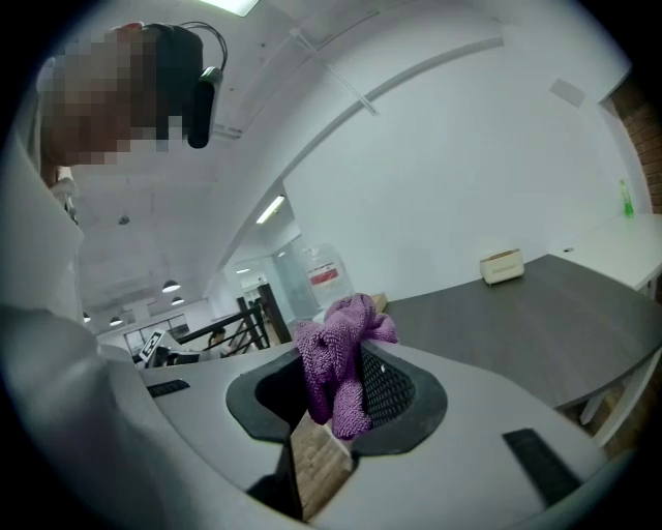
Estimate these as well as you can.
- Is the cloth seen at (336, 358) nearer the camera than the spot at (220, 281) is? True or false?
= true
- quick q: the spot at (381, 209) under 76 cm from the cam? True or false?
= false
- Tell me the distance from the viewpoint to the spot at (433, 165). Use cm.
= 73.2
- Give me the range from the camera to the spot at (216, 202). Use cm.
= 252.6
